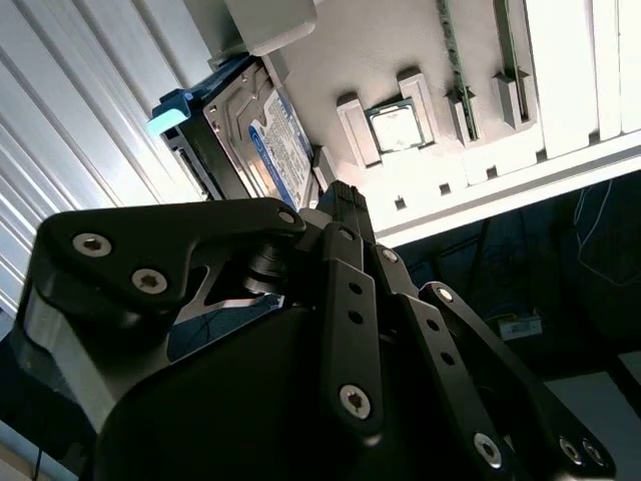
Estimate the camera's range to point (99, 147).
Maybe 13.3 in.

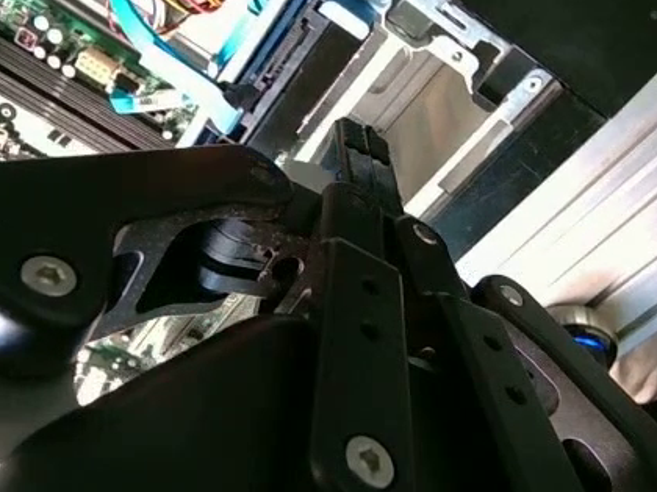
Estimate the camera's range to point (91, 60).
Maybe 13.3 in.

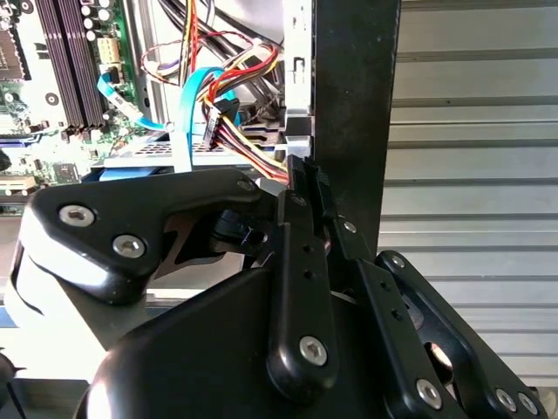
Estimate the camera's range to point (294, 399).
Maybe 2.4 in.

